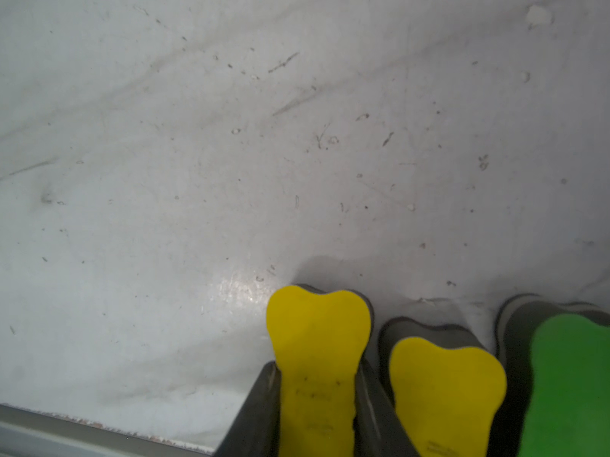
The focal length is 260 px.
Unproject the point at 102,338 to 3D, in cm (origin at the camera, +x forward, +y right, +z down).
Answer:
(13.0, -9.8, 5.0)

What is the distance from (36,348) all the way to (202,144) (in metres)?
0.134

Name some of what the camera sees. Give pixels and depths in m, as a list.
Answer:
- yellow eraser (319, 328): 0.084 m
- green eraser (593, 376): 0.074 m

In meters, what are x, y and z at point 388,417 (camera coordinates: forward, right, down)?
(0.066, 0.022, 0.046)

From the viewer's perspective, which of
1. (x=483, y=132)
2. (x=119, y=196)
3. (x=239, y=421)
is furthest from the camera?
(x=119, y=196)

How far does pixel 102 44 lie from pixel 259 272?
0.371ft

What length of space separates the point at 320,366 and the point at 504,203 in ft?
0.284

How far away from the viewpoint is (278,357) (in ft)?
0.278

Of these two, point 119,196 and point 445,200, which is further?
point 119,196

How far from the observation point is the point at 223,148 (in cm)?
10.9

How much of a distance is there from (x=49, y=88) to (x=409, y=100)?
156 mm

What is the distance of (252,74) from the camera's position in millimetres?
103

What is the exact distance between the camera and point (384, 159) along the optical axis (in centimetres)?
9.8

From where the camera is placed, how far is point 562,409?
76mm

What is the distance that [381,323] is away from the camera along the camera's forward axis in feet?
0.345

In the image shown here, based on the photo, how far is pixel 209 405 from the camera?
0.406 ft

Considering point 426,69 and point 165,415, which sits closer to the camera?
point 426,69

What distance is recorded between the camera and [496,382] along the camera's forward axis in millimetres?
77
